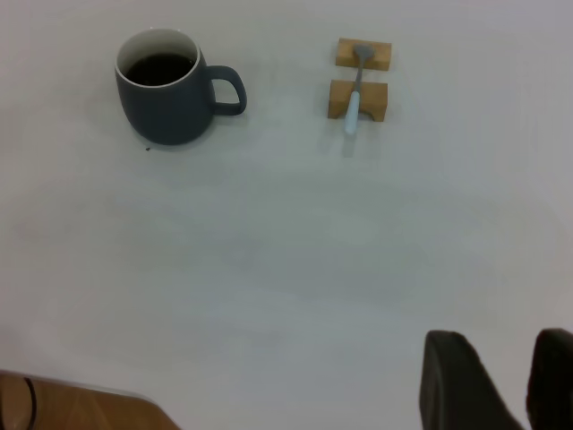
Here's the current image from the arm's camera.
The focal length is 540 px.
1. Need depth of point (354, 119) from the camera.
I'd say 0.544 m.
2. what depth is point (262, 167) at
I'd say 0.551 m.
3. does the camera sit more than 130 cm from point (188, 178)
no
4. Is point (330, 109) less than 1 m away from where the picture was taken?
yes
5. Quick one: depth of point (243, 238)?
Looks like 0.510 m.
